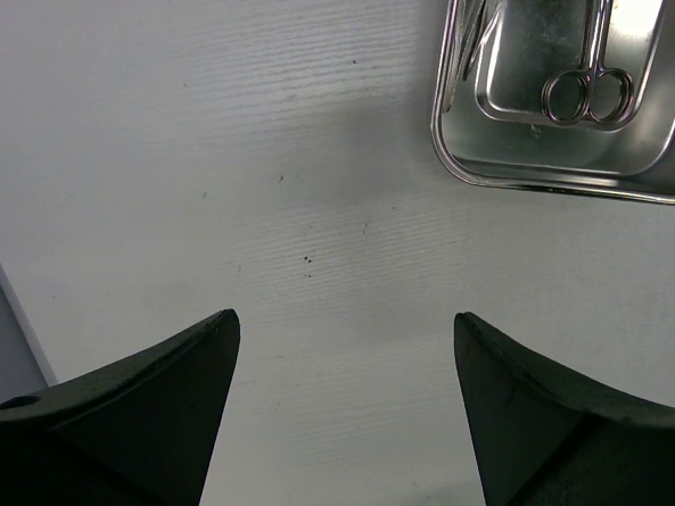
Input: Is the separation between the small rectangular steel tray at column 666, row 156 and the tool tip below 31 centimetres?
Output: yes
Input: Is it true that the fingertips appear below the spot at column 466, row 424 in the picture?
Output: no
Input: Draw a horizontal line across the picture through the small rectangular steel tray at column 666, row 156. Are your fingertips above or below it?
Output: below
